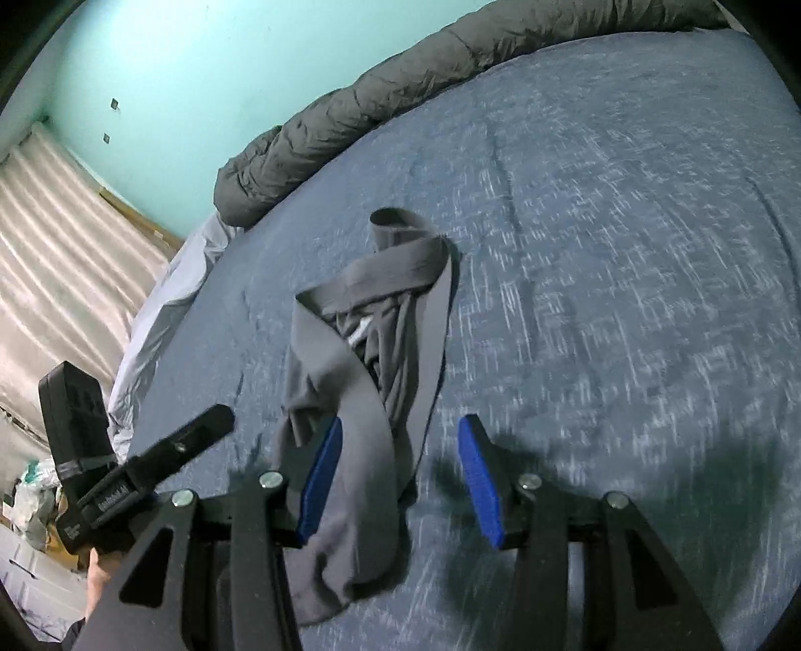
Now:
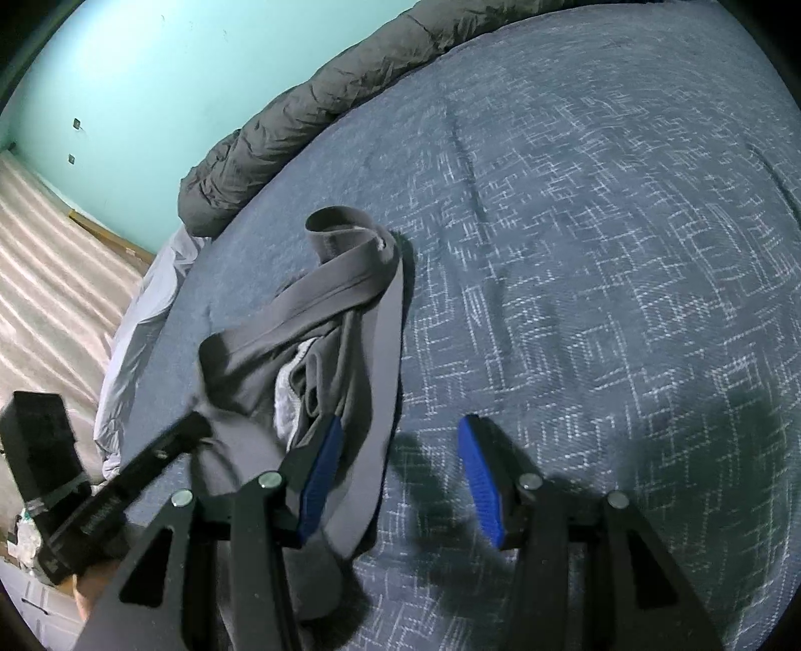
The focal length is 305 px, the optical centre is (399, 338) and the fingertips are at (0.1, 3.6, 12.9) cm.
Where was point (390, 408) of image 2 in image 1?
[435, 377]
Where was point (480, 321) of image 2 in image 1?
[514, 309]
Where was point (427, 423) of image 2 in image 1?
[465, 389]
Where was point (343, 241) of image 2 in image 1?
[405, 236]
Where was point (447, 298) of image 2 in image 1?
[487, 291]
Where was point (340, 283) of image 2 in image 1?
[402, 266]
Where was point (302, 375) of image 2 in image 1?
[362, 346]
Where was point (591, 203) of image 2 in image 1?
[607, 223]
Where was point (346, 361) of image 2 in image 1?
[402, 336]
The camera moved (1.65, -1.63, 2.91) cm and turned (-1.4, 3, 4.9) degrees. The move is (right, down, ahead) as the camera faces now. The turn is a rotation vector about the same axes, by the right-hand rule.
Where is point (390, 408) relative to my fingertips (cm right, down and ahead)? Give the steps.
In image 1: (435, 377)
Lens distortion: small
Corrected for the turn = (435, 377) rotated by (1.4, -3, -4.9) degrees = (422, 367)
Shift in y = 367 - 408 = -41 px
Pixels from centre = 367 - 338 = 29 px
Depth = (focal length · move down - pixels from centre · move ahead) / shift = (305 · (-1.63) - 29 · 2.91) / (-41) = (-497.15 - 84.39) / (-41) = -581.54 / (-41) = 14.2 cm
Right of the camera = (x - centre x) · depth / focal length = (390 - 399) · 14.2 / 305 = -0.4 cm
Down from the camera = (y - centre y) · depth / focal length = (408 - 338) · 14.2 / 305 = 3.3 cm
From the fingertips = (right, down, depth) - fingertips = (-0.4, 3.3, 14.2) - (0.1, 3.6, 12.9) = (-0.5, -0.3, 1.3) cm
Between the fingers? maybe
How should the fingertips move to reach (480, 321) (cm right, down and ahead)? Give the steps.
In image 1: (514, 309)
Lens distortion: small
Corrected for the turn = (514, 309) rotated by (1.4, -3, -4.9) degrees = (493, 293)
Shift in y = 293 - 321 = -28 px
Pixels from centre = 293 - 338 = -45 px
Depth = (focal length · move down - pixels from centre · move ahead) / shift = (305 · (-1.63) - (-45) · 2.91) / (-28) = (-497.15 - (-130.95)) / (-28) = -366.2 / (-28) = 13.1 cm
Right of the camera = (x - centre x) · depth / focal length = (480 - 399) · 13.1 / 305 = 3.5 cm
Down from the camera = (y - centre y) · depth / focal length = (321 - 338) · 13.1 / 305 = -0.7 cm
From the fingertips = (right, down, depth) - fingertips = (3.5, -0.7, 13.1) - (0.1, 3.6, 12.9) = (3.4, -4.3, 0.2) cm
Between the fingers? no
